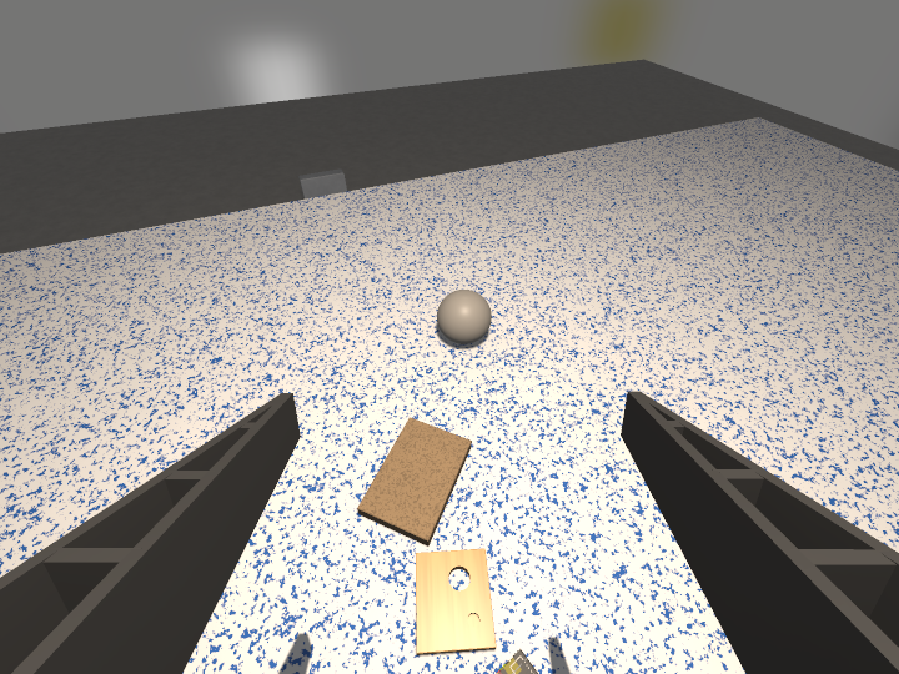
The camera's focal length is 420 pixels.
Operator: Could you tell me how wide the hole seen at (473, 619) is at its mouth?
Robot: About 1 centimetre.
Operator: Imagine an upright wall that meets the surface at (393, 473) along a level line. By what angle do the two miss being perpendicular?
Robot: About 0°.
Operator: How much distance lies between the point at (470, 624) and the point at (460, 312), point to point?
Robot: About 29 centimetres.
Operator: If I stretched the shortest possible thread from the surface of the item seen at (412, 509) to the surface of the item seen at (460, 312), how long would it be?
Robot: About 11 centimetres.
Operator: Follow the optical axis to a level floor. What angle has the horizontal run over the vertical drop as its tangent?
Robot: About 44°.
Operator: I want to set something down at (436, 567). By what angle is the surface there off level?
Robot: About 0°.
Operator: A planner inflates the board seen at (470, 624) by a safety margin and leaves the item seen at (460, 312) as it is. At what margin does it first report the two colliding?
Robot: About 22 centimetres.
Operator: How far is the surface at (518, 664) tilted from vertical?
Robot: About 89°.
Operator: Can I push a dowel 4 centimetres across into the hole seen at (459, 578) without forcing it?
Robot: No.
